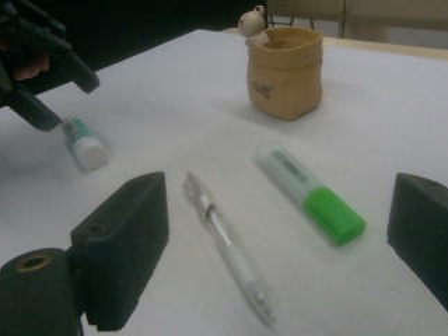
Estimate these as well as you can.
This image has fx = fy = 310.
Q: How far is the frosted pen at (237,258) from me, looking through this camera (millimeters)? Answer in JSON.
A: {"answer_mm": 195}
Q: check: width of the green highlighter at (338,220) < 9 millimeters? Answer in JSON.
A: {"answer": false}
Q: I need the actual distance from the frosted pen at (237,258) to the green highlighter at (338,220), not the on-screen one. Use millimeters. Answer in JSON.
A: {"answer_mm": 69}
